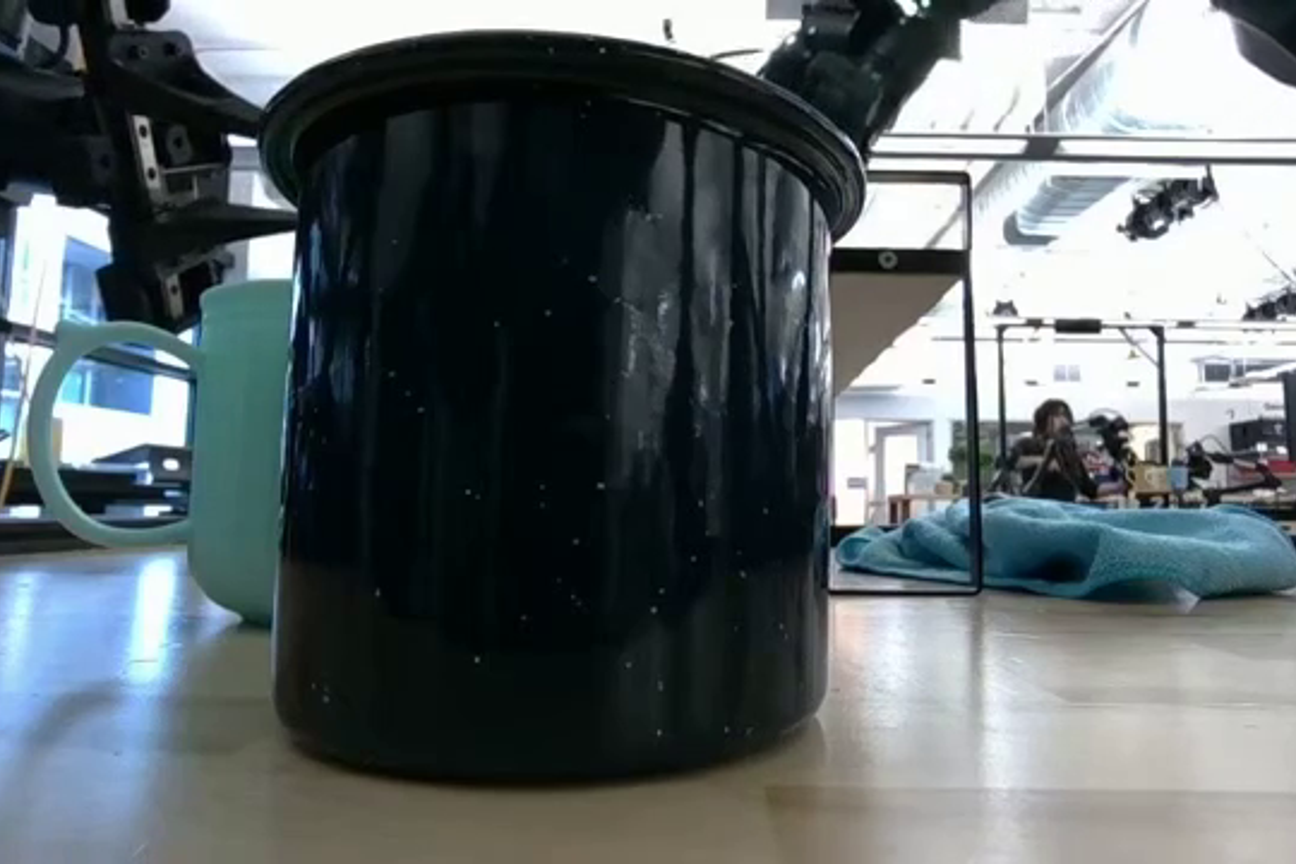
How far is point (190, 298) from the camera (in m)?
0.442
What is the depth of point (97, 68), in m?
0.354
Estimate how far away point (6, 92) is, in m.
0.349
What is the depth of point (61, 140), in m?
0.349
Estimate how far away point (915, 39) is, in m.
0.642
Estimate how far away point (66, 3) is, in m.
0.318
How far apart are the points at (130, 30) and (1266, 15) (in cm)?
60.9
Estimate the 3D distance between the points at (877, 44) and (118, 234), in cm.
55.1
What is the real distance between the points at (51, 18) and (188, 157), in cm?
11.2
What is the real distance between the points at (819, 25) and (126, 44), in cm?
53.5
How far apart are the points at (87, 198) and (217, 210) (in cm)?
5.2
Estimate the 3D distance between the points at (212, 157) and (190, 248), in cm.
9.8
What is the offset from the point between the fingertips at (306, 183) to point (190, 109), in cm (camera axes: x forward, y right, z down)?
-3.4, -3.4, -2.2
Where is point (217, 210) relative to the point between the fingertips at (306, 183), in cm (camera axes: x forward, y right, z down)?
1.2, -5.1, 0.9
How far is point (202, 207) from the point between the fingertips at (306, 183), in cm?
6.1
